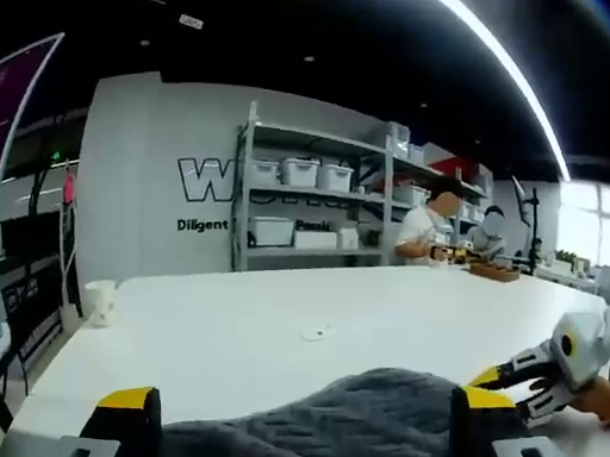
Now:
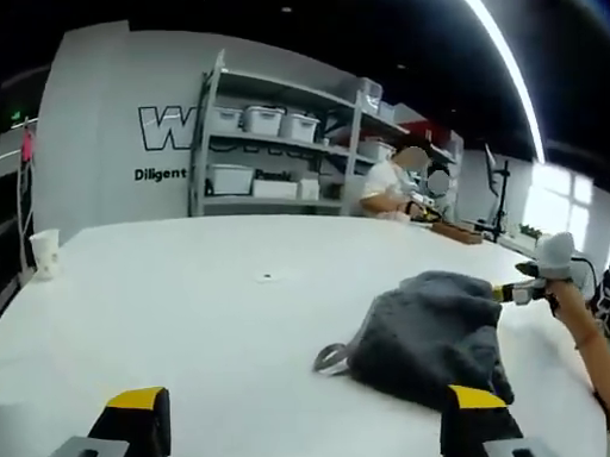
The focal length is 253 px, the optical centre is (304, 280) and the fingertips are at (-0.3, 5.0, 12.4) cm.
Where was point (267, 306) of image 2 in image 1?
[317, 363]
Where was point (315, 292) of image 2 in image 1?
[361, 347]
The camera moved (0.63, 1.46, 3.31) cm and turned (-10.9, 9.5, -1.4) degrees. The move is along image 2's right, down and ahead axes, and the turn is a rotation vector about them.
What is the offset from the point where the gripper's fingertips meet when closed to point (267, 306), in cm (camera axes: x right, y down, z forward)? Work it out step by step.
In image 1: (317, 363)
Lens distortion: small
Without the rotation = (317, 363) rotated by (10.9, -9.5, 1.4) degrees = (274, 312)
Parallax in x = 274 - 267 = 7 px, too small to triangulate
Depth ≈ 33.0 cm
Right of the camera = (x - centre x) · depth / focal length = (267 - 304) · 33.0 / 253 = -4.8 cm
Down from the camera = (y - centre y) · depth / focal length = (306 - 280) · 33.0 / 253 = 3.4 cm
Offset = (right, down, depth) - fingertips = (-4.8, 3.4, 33.0) - (-0.3, 5.0, 12.4) = (-4.5, -1.6, 20.6) cm
If I closed now, would that point be between the fingertips? no
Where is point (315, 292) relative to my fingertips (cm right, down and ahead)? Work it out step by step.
In image 1: (361, 347)
Lens distortion: small
Without the rotation = (361, 347) rotated by (10.9, -9.5, 1.4) degrees = (316, 297)
Parallax in y = 297 - 292 = 5 px, too small to triangulate
Depth ≈ 38.9 cm
Right of the camera = (x - centre x) · depth / focal length = (315 - 304) · 38.9 / 253 = 1.7 cm
Down from the camera = (y - centre y) · depth / focal length = (292 - 280) · 38.9 / 253 = 1.8 cm
Offset = (right, down, depth) - fingertips = (1.7, 1.8, 38.9) - (-0.3, 5.0, 12.4) = (2.0, -3.2, 26.5) cm
If I closed now, would that point be between the fingertips? no
